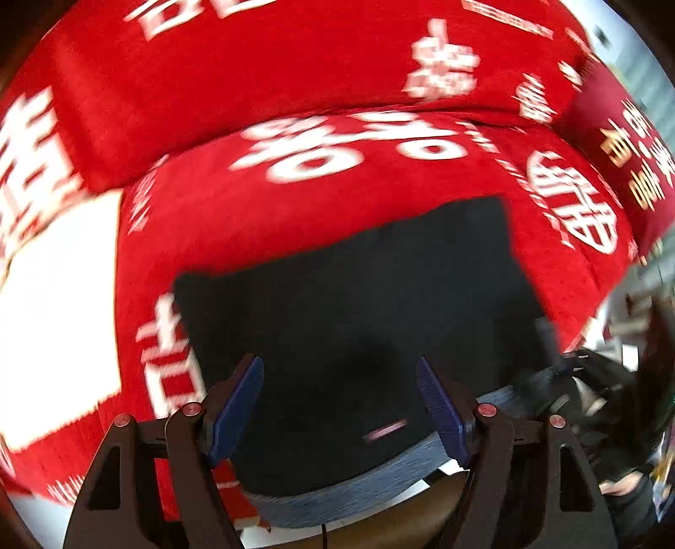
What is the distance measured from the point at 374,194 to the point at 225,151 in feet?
0.77

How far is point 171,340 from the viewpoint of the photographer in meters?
0.21

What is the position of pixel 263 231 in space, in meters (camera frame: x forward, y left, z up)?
(0.263, 0.081, 0.059)

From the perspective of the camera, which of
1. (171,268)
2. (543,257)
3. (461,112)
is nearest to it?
(171,268)

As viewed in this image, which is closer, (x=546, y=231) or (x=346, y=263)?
(x=346, y=263)

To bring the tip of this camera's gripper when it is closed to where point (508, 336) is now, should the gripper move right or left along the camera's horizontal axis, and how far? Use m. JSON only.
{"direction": "right", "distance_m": 0.137}

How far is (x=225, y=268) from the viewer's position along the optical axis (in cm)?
24.4

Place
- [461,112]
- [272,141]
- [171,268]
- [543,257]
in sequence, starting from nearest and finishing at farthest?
[171,268]
[543,257]
[272,141]
[461,112]

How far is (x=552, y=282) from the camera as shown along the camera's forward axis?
0.881 ft

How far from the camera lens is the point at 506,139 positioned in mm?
432

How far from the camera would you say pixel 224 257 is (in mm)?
249

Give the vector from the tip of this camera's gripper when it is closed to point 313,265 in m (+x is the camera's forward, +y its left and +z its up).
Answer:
(0.059, 0.019, 0.051)

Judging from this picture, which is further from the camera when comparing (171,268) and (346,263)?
(171,268)

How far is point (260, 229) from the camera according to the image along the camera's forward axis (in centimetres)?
26.5

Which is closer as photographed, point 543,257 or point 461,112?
point 543,257

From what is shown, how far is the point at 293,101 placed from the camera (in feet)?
1.08

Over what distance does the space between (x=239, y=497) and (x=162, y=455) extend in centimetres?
17.6

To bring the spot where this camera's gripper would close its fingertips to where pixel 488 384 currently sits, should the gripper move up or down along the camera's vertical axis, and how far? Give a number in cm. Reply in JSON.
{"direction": "down", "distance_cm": 3.6}

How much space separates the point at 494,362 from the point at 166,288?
1.017 feet

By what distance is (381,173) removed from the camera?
310 mm

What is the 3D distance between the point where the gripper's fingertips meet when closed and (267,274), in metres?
0.09

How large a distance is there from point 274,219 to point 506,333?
252 mm

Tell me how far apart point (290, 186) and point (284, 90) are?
17.9 cm

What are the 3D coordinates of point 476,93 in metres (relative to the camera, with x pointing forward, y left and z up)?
(0.378, -0.286, 0.405)

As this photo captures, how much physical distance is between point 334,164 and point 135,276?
285mm

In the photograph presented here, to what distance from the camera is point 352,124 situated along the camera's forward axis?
0.37 m

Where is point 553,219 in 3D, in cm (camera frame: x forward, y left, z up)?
(32.7, -37.0, 11.8)
